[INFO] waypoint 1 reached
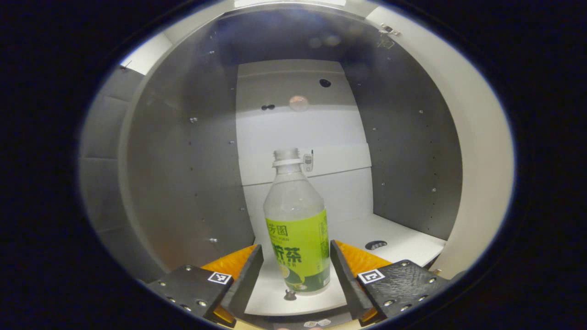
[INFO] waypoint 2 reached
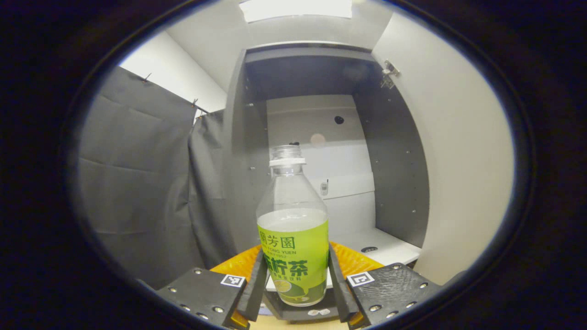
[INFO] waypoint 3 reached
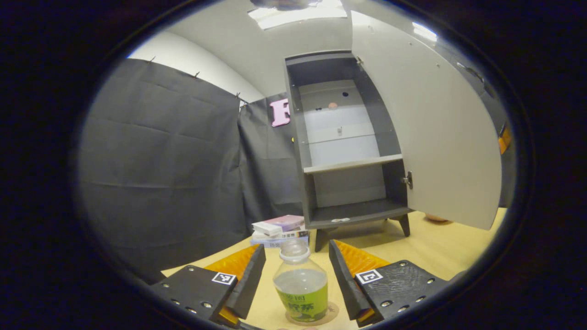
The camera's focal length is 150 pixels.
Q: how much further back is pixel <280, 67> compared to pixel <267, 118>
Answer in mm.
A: 780
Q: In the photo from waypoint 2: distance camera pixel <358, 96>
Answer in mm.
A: 466
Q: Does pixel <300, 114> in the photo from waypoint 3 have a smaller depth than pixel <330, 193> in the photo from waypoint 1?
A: No
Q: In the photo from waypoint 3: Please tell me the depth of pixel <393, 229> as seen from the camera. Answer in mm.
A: 486
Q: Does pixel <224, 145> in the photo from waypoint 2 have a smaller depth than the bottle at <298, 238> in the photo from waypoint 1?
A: No
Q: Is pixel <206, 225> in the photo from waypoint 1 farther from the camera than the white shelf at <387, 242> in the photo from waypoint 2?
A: No
